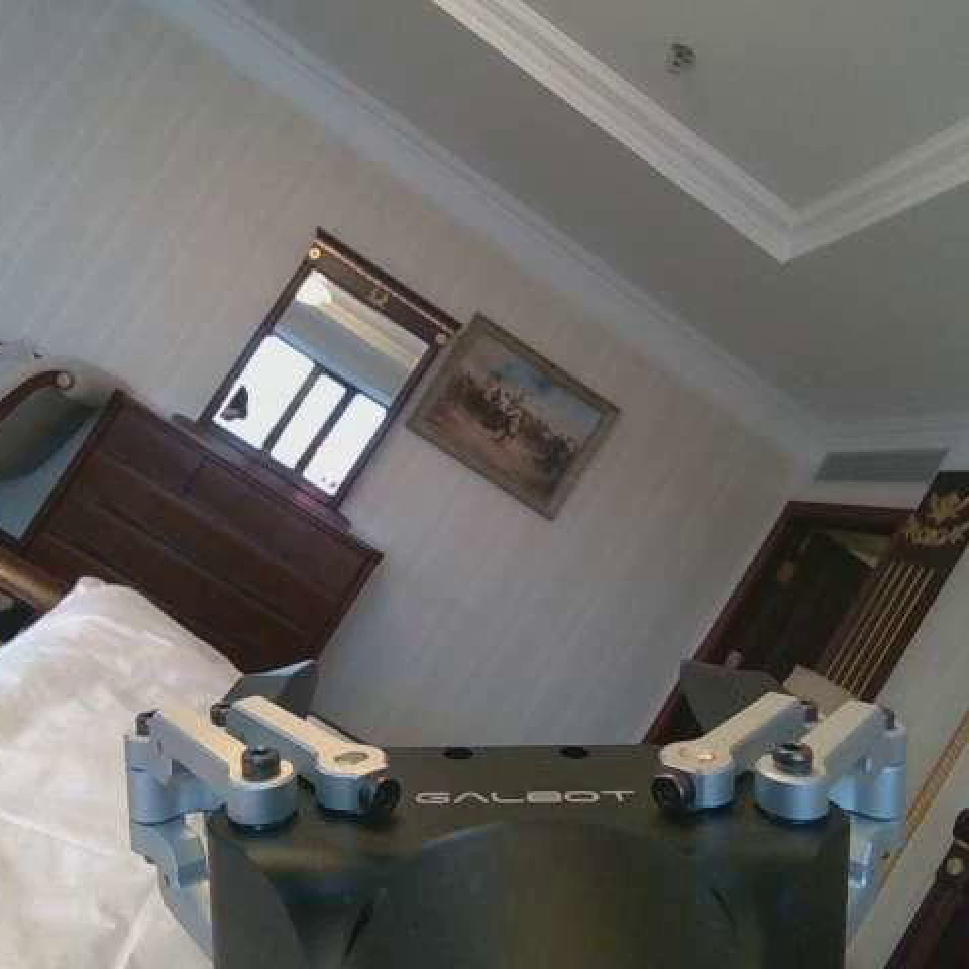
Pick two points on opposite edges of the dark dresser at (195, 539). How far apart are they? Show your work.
Physical span: about 111.7 cm
Edges: (68, 474), (342, 615)
Span in the image = sqrt((342 - 68)^2 + (615 - 474)^2) = 308 px
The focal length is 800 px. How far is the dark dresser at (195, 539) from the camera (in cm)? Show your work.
Distance from the camera = focal length * physical span / span in the image = 800 * 111.7 / 308 = 290.1 cm
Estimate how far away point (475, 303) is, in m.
3.516
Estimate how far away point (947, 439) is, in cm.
300.6
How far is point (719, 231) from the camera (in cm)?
279.4
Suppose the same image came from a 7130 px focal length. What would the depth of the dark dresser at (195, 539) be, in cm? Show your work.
Distance from the camera = focal length * physical span / span in the image = 7130 * 111.7 / 308 = 2585.8 cm
